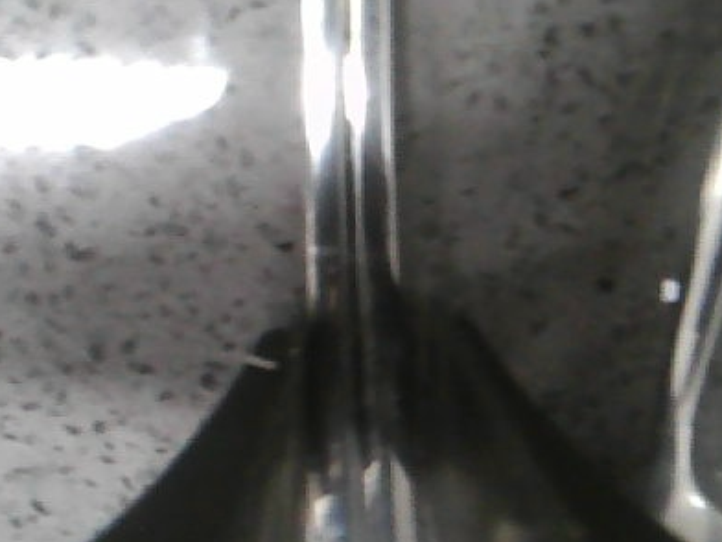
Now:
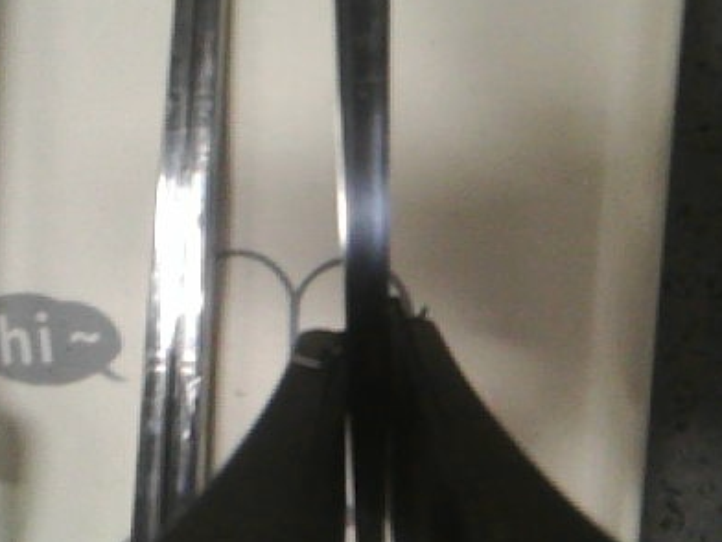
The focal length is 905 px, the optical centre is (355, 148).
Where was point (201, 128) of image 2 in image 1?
out of view
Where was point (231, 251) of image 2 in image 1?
out of view
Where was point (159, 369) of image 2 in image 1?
out of view
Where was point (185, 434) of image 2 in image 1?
out of view
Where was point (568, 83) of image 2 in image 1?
out of view
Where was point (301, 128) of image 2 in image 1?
out of view
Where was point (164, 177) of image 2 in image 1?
out of view
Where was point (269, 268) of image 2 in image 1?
out of view
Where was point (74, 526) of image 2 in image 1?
out of view
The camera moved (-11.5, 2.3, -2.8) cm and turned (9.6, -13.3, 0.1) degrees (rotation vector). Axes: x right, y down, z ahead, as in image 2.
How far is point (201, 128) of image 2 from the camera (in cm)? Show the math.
In image 1: out of view, so can't triangulate
Depth ≈ 16.9 cm
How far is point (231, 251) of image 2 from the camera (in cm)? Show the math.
In image 1: out of view, so can't triangulate
Depth ≈ 17.1 cm
